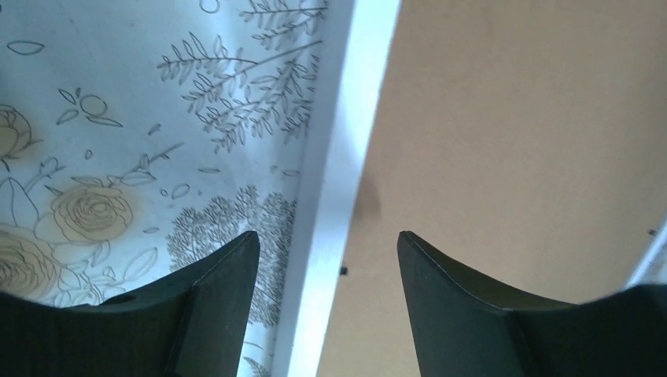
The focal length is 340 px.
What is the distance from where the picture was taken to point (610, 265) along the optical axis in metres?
0.289

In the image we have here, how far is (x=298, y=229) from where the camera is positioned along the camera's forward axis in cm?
16.7

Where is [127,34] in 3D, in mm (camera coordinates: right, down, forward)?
(-72, -54, 115)

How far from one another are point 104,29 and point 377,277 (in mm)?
162

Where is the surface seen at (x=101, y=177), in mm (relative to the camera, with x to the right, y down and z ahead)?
(-91, -6, 131)

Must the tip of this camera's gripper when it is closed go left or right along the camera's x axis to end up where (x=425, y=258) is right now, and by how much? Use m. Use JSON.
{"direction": "right", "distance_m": 0.031}

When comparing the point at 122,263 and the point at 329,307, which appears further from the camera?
the point at 329,307

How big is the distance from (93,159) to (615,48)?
0.851 feet

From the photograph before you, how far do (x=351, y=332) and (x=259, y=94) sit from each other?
145mm

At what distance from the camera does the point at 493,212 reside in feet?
0.655

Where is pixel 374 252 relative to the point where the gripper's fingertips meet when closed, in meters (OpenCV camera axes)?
(0.023, 0.013, 0.030)

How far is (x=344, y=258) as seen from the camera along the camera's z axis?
6.87 inches

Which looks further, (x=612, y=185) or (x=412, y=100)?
(x=612, y=185)

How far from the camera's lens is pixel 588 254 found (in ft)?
0.880

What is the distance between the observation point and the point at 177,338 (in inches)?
2.78

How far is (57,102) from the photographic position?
0.379 ft

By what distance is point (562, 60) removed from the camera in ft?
0.565

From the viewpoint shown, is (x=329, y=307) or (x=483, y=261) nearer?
(x=329, y=307)

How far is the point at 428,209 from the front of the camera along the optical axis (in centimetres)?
17.9

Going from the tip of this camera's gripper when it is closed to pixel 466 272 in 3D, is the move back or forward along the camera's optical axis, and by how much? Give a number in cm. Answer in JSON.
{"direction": "back", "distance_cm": 5.5}

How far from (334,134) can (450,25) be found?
70mm

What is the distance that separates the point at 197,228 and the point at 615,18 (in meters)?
0.237

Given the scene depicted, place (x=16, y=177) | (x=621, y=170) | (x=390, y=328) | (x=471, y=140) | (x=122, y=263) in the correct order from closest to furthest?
1. (x=16, y=177)
2. (x=122, y=263)
3. (x=471, y=140)
4. (x=390, y=328)
5. (x=621, y=170)

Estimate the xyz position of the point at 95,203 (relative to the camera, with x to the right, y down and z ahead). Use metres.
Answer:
(-0.096, 0.005, 0.134)

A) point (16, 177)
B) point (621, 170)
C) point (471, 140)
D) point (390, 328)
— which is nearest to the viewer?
point (16, 177)

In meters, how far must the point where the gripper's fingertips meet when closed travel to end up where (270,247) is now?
0.041

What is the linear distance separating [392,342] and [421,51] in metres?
0.177
